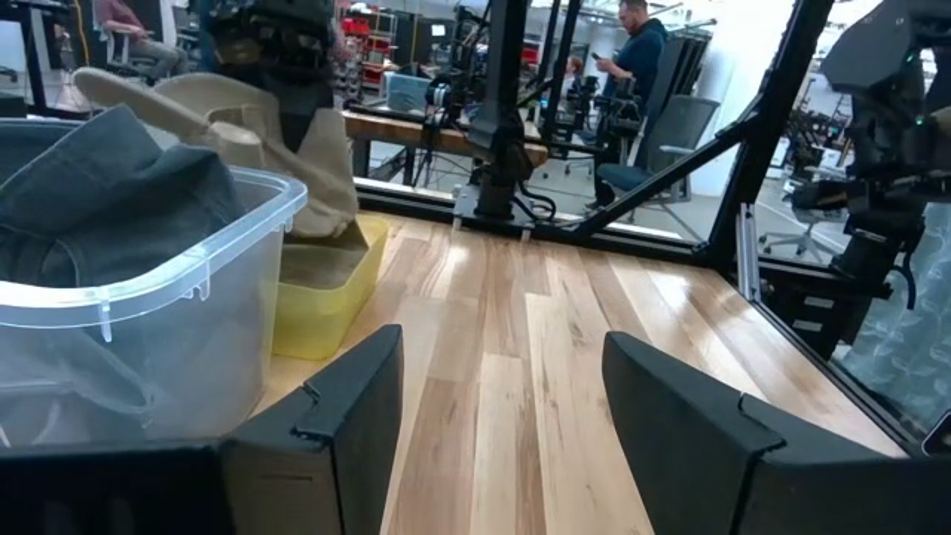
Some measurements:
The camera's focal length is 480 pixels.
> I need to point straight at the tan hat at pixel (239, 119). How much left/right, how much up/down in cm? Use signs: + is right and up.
(-22.6, 3.8)
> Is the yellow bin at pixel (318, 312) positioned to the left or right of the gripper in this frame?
left
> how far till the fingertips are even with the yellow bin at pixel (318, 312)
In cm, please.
26.0
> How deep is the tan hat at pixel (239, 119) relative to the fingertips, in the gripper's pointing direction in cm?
35.2
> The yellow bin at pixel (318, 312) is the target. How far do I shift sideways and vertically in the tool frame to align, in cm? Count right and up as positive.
(-14.2, -10.9)
